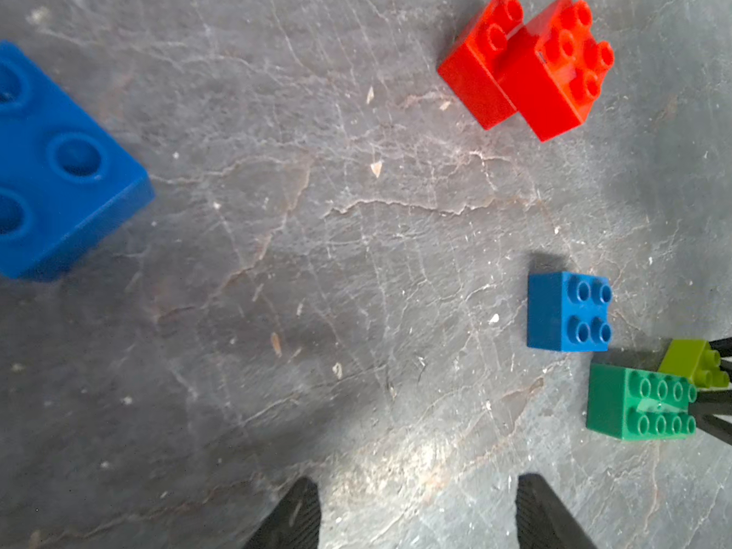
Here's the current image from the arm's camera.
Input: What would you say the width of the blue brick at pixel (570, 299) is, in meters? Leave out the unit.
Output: 0.036
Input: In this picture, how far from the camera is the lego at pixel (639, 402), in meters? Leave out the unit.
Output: 0.180
